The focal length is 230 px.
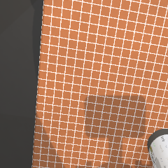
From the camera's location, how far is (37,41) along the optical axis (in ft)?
2.860

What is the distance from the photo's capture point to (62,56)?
0.849ft

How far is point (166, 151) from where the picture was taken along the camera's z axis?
0.229 metres

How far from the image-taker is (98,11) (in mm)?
243

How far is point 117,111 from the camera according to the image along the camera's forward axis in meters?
0.272

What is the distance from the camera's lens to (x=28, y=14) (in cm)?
84.9

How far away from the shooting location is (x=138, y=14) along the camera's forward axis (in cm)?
24.0

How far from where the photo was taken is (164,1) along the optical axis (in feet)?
0.767

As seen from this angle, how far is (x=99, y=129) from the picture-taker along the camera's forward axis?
280 millimetres
